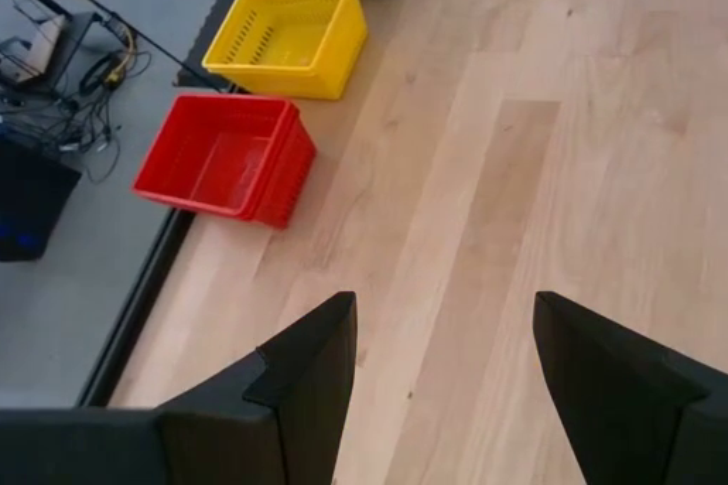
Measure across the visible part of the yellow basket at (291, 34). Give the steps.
Physical span: about 16.0 cm
Edges: (215, 38), (364, 38)
Span in the image = 364 - 215 = 149 px
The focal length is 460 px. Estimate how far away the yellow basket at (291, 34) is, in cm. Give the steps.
Depth = focal length * physical span / span in the image = 460 * 16.0 / 149 = 49.4 cm
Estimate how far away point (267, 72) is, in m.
0.439
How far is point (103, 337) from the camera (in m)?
1.775
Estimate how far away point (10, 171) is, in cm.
202.5
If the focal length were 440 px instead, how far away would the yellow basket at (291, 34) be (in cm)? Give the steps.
Depth = focal length * physical span / span in the image = 440 * 16.0 / 149 = 47.2 cm
